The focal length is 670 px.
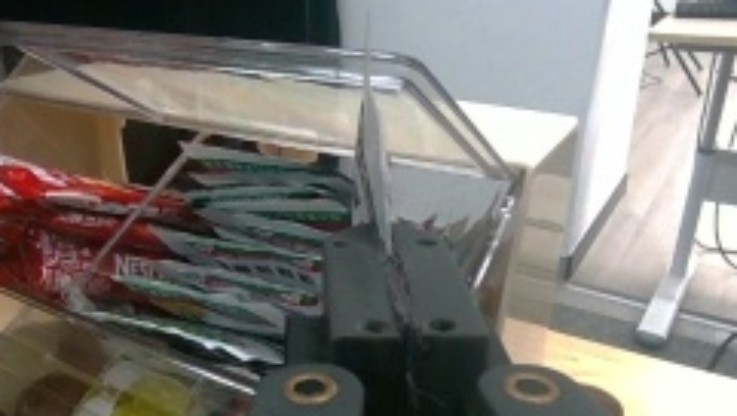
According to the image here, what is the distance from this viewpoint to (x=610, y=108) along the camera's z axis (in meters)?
2.028

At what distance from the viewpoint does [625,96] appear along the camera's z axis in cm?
219.7

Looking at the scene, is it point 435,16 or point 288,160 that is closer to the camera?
point 288,160

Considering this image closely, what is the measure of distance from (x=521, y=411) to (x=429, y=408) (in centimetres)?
1.5

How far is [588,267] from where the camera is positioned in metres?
2.005

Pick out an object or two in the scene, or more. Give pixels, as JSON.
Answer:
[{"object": "thin sachet", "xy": [371, 142]}]

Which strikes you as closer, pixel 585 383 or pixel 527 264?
pixel 527 264

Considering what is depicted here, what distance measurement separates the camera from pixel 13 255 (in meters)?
0.225

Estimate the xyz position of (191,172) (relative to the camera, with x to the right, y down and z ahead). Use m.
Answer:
(-0.071, -0.014, 0.261)

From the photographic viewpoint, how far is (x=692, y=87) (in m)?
4.004

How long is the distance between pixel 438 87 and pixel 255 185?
0.127 metres

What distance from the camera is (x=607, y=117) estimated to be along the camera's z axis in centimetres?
203.1

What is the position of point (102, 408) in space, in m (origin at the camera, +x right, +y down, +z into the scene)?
(-0.137, 0.103, 0.329)

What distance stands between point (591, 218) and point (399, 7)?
869 mm

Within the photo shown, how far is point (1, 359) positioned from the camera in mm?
342

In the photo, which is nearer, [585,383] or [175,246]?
[175,246]

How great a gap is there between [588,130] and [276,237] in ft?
5.684

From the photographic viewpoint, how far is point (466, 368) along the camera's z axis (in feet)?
0.260
